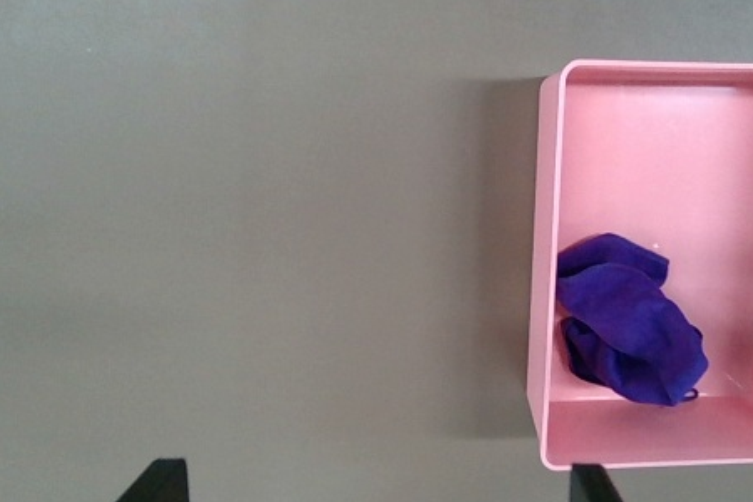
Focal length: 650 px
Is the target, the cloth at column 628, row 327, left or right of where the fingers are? right
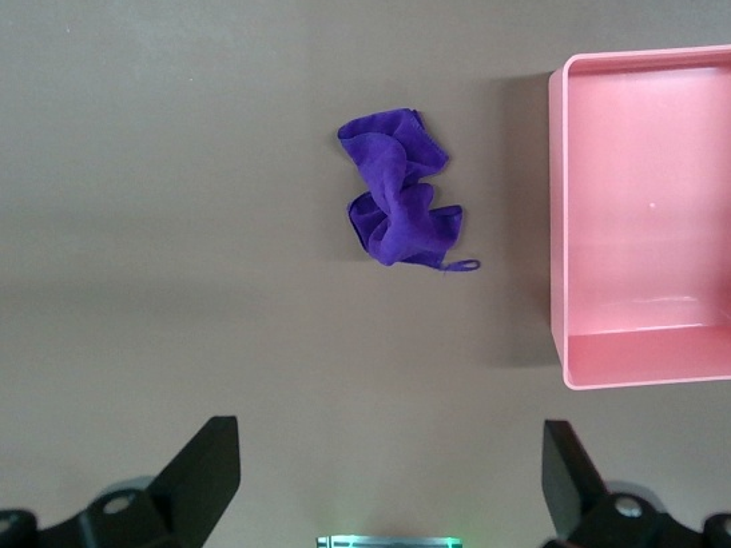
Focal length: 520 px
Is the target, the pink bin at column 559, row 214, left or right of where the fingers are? right
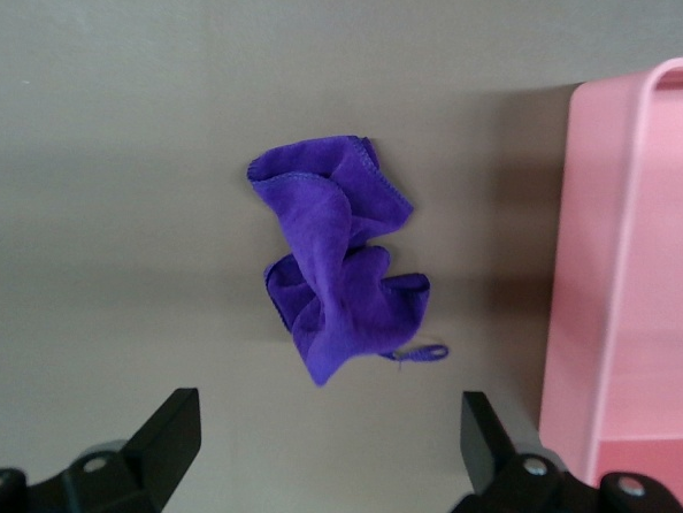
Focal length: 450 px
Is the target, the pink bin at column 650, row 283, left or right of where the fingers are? right
